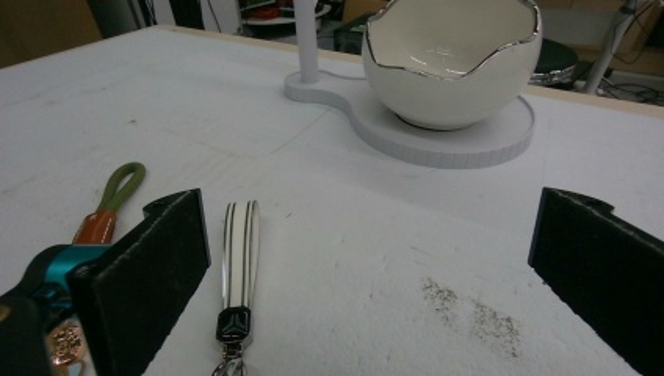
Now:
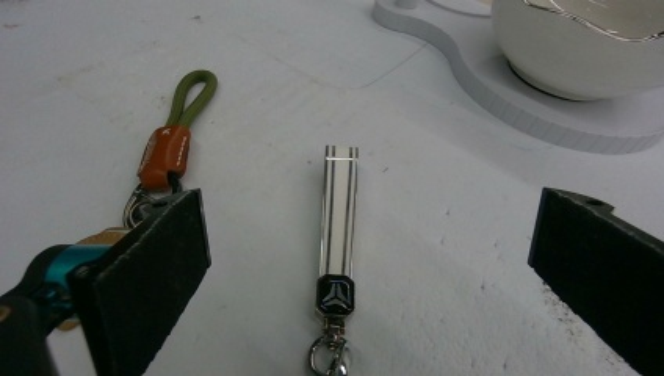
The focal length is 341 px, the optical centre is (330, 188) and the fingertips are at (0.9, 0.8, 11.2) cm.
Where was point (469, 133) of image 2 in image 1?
[363, 173]
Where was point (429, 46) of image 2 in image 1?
[333, 109]
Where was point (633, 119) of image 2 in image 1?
[495, 134]
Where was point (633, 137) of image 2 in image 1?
[495, 150]
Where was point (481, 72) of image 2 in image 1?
[372, 122]
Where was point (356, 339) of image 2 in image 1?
[255, 359]
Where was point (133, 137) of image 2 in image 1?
[67, 228]
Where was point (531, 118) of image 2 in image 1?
[412, 150]
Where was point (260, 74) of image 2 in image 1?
[184, 157]
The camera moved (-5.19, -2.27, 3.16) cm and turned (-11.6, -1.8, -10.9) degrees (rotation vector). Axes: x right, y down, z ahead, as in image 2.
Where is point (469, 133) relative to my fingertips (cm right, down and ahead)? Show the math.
Same point in image 1: (363, 173)
Lens distortion: small
Without the rotation = (363, 173) rotated by (11.6, 1.8, 10.9) degrees = (384, 110)
Shift in x = 384 - 469 = -85 px
Pixels from centre = 384 - 330 = 54 px
Depth = (focal length * move right - pixels from centre * move ahead) / shift = (341 * (-5.19) - 54 * 3.16) / (-85) = (-1769.79 - 170.64) / (-85) = -1940.43 / (-85) = 22.8 cm
Right of the camera = (x - centre x) * depth / focal length = (469 - 330) * 22.8 / 341 = 9.3 cm
Down from the camera = (y - centre y) * depth / focal length = (133 - 188) * 22.8 / 341 = -3.7 cm
From the fingertips = (right, down, depth) - fingertips = (9.3, -3.7, 22.8) - (0.9, 0.8, 11.2) = (8.4, -4.5, 11.6) cm
Would closing now pinch that exact spot? no
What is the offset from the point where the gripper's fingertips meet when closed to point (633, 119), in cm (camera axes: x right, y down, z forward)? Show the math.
Same point in image 1: (495, 134)
Lens distortion: small
Without the rotation = (495, 134) rotated by (11.6, 1.8, 10.9) degrees = (531, 95)
Shift in x = 531 - 633 = -102 px
Pixels from centre = 531 - 330 = 201 px
Depth = (focal length * move right - pixels from centre * move ahead) / shift = (341 * (-5.19) - 201 * 3.16) / (-102) = (-1769.79 - 635.16) / (-102) = -2404.95 / (-102) = 23.6 cm
Right of the camera: about 21.2 cm
Down from the camera: about -4.8 cm
From the fingertips = (right, down, depth) - fingertips = (21.2, -4.8, 23.6) - (0.9, 0.8, 11.2) = (20.3, -5.6, 12.4) cm
Would closing now pinch that exact spot? no
